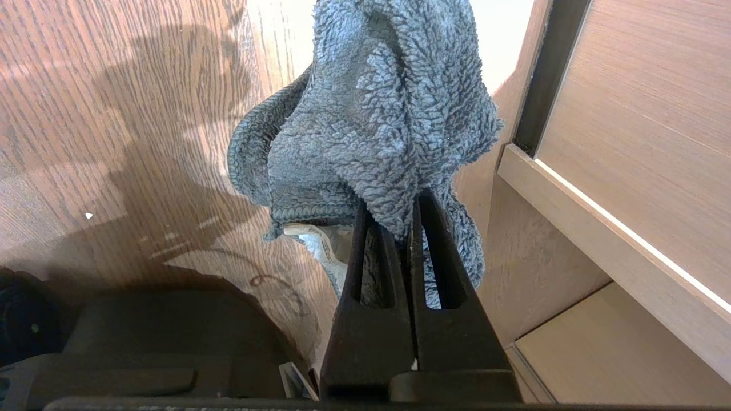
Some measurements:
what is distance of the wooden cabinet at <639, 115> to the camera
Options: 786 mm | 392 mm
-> 392 mm
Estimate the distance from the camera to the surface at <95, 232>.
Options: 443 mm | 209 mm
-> 443 mm
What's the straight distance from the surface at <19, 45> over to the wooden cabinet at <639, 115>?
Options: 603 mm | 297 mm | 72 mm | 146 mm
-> 603 mm
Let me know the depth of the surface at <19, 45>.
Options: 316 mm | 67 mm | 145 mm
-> 316 mm
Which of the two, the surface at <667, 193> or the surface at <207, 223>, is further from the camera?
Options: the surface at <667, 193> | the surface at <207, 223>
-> the surface at <207, 223>
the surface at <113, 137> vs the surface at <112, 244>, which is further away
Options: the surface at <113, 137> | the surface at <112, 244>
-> the surface at <112, 244>
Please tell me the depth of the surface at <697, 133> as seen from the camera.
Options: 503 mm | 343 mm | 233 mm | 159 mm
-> 343 mm
